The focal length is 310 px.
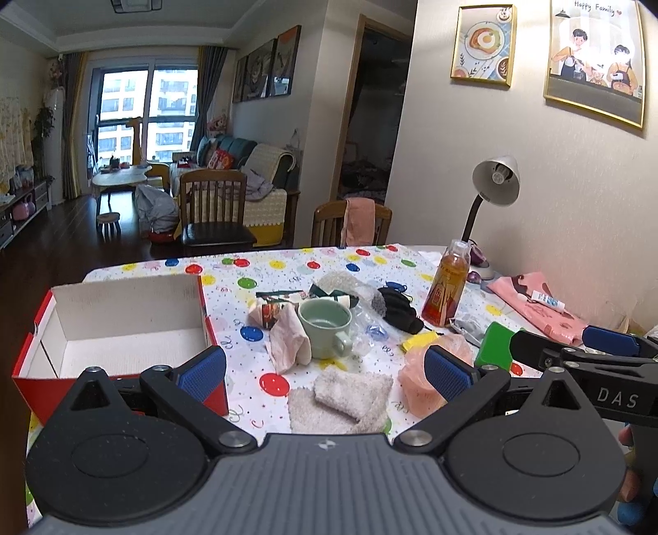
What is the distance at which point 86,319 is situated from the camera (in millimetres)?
397

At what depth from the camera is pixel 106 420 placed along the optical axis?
0.167 ft

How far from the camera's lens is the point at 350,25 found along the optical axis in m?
1.818

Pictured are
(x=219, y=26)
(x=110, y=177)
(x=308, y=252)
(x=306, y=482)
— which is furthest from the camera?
(x=219, y=26)

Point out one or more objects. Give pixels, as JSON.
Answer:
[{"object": "framed poster", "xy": [594, 61]}]

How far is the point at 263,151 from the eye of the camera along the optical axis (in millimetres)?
2406

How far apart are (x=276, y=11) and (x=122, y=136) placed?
306.7 cm

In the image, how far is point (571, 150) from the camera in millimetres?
685

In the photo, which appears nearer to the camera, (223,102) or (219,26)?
(219,26)

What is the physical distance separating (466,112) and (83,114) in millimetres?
4893

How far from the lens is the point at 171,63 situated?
344.2 cm

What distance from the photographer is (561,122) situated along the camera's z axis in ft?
2.266

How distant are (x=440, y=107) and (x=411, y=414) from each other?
1229 millimetres

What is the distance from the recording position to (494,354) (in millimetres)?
487

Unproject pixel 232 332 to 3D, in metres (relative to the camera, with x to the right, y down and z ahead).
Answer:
(-0.164, 0.102, 0.519)

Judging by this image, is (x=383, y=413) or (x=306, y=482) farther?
(x=383, y=413)

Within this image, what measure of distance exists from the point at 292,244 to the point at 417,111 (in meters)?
1.460

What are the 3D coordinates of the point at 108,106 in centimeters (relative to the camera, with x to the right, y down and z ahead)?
(-333.0, -256.7, 331.3)
